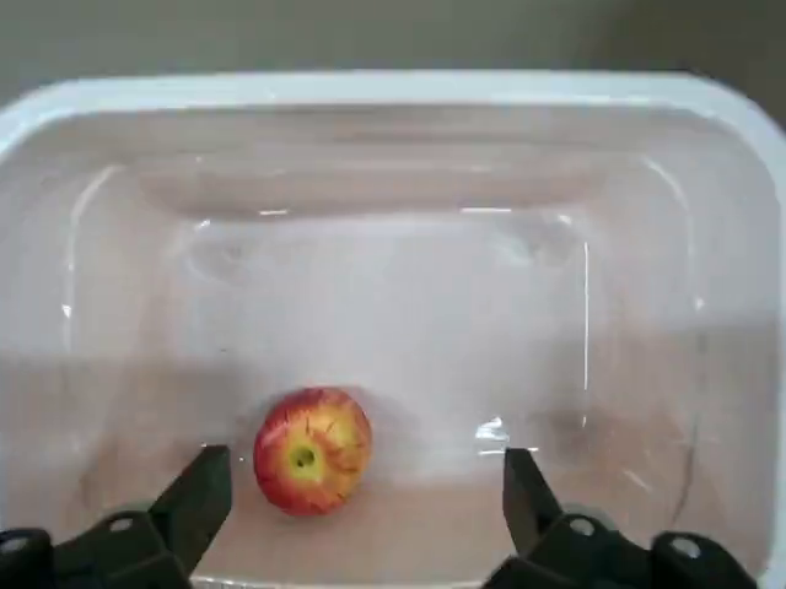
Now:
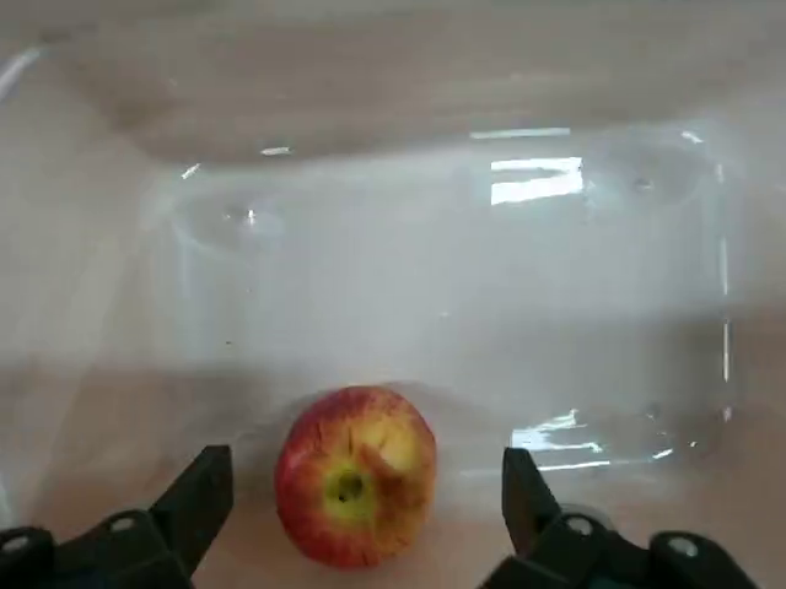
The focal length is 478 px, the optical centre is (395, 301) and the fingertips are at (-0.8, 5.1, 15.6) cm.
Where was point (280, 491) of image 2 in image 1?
[257, 459]
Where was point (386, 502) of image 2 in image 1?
[329, 468]
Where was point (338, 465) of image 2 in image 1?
[298, 442]
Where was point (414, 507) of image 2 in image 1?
[349, 472]
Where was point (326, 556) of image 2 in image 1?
[287, 505]
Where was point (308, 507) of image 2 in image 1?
[276, 470]
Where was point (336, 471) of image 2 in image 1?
[296, 446]
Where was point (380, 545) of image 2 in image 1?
[324, 498]
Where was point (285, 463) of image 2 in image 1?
[261, 439]
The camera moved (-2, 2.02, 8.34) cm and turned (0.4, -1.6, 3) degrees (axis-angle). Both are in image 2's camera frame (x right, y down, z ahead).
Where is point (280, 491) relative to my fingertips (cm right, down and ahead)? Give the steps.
Match in image 1: (257, 459)
Lens distortion: small
Without the rotation = (257, 459) rotated by (-0.4, 1.6, -3) degrees = (280, 468)
Parallax in y = 468 − 491 = -23 px
Pixels from centre = 468 − 301 = 167 px
Depth = (focal length × move down − pixels from centre × move ahead) / parallax = (478 × 2.02 − 167 × 8.34) / (-23) = (965.56 − 1392.78) / (-23) = -427.22 / (-23) = 18.6 cm
Right of the camera = (x − centre x) × depth / focal length = (280 − 395) × 18.6 / 478 = -4.5 cm
Down from the camera = (y − centre y) × depth / focal length = (491 − 301) × 18.6 / 478 = 7.4 cm
From the fingertips = (right, down, depth) − fingertips = (-4.5, 7.4, 18.6) − (-0.8, 5.1, 15.6) = (-3.7, 2.3, 3.0) cm
Is that point where the fingertips would close? no
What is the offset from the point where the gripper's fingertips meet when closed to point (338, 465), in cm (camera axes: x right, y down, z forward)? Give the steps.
Match in image 1: (298, 442)
Lens distortion: small
Without the rotation = (298, 442) rotated by (-0.4, 1.6, -3) degrees = (319, 449)
Parallax in x = 319 − 338 = -19 px
Pixels from centre = 319 − 395 = -76 px
Depth = (focal length × move right − pixels from centre × move ahead) / parallax = (478 × (-2) − (-76) × 8.34) / (-19) = (-956 − (-633.84)) / (-19) = -322.16 / (-19) = 17.0 cm
Right of the camera = (x − centre x) × depth / focal length = (338 − 395) × 17.0 / 478 = -2.0 cm
Down from the camera = (y − centre y) × depth / focal length = (465 − 301) × 17.0 / 478 = 5.8 cm
From the fingertips = (right, down, depth) − fingertips = (-2.0, 5.8, 17.0) − (-0.8, 5.1, 15.6) = (-1.2, 0.7, 1.4) cm
Is that point where the fingertips would close? maybe
